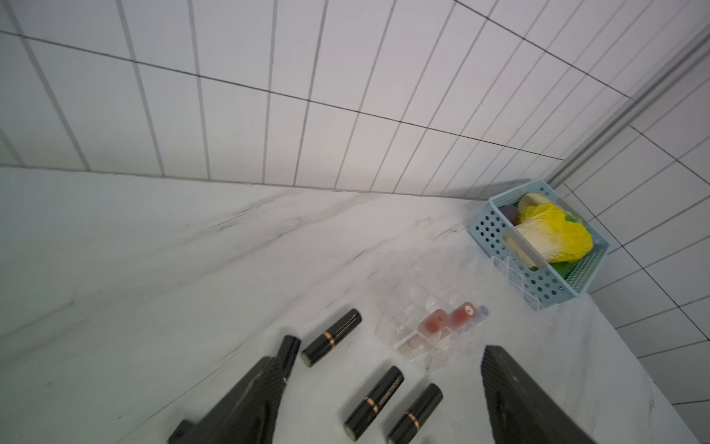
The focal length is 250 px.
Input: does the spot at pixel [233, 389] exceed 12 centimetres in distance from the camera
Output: no
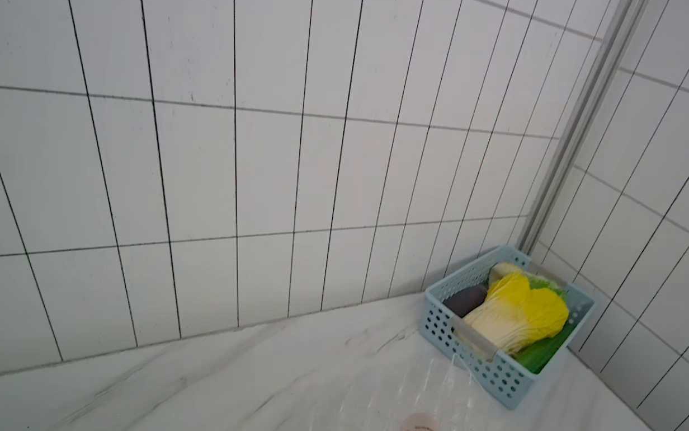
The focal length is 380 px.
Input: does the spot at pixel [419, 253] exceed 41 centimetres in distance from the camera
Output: yes
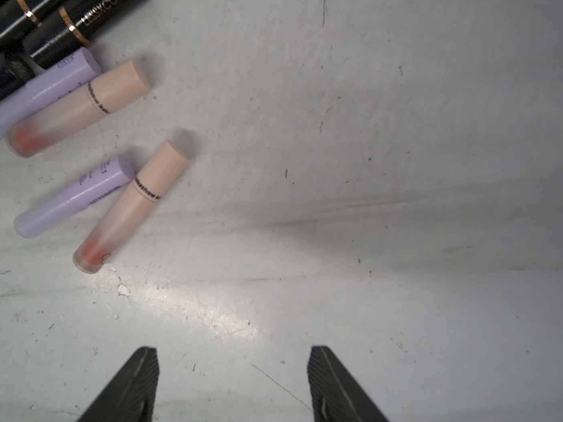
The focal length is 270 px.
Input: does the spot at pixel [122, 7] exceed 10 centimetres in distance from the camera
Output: yes
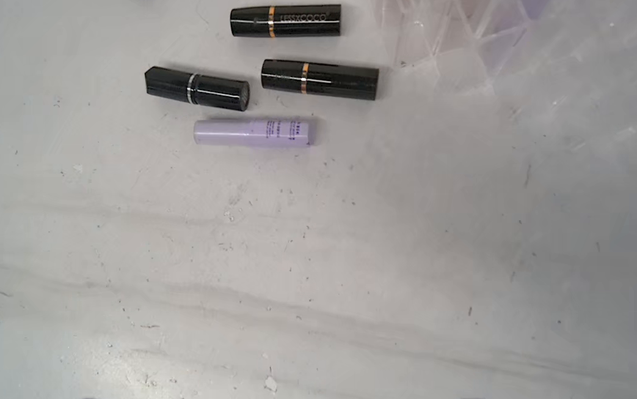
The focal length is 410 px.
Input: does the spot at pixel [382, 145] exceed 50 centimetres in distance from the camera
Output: no
